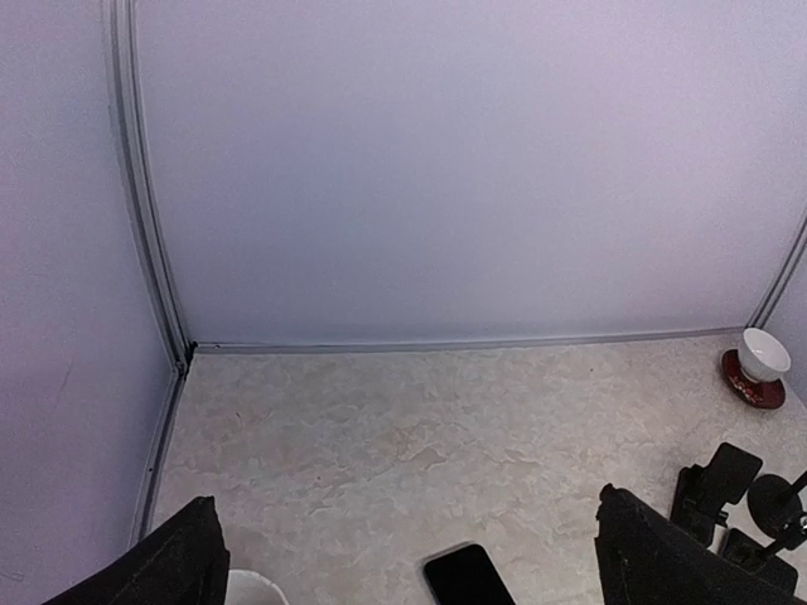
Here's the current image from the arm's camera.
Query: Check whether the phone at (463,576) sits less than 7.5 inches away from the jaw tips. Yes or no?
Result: no
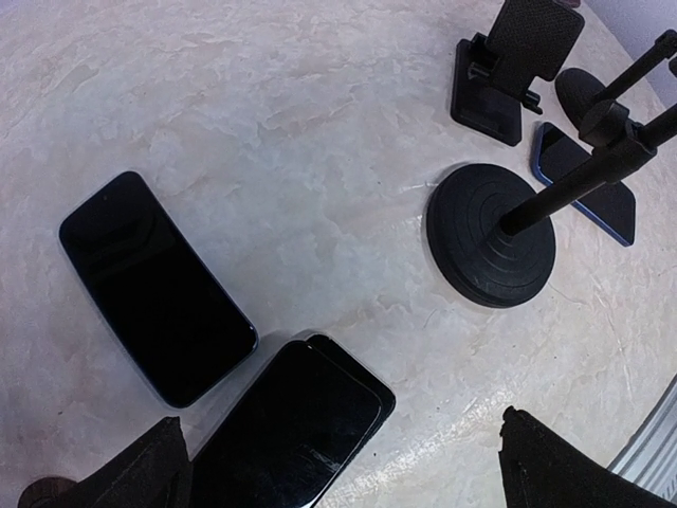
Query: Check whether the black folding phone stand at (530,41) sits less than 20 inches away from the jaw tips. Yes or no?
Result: yes
